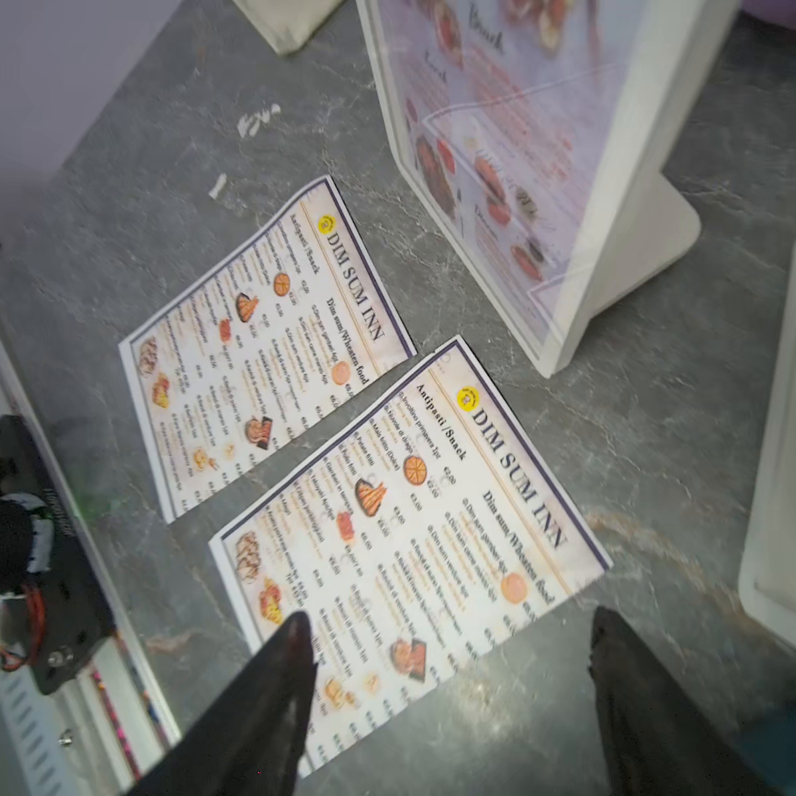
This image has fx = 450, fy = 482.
**pointing at the white plastic menu holder @ (536, 97): required horizontal and vertical move
Give it in cm. Round it.**
right: 2cm and up: 10cm

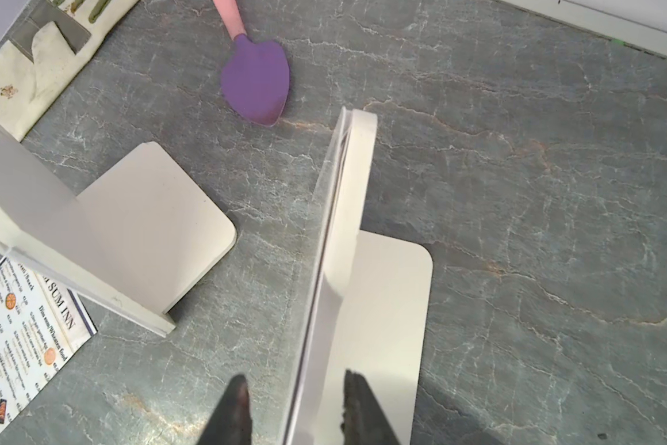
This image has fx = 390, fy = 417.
**pointing at the purple trowel @ (257, 70): required horizontal and vertical move
Give it in cm. Round it.**
left: 4cm and up: 1cm

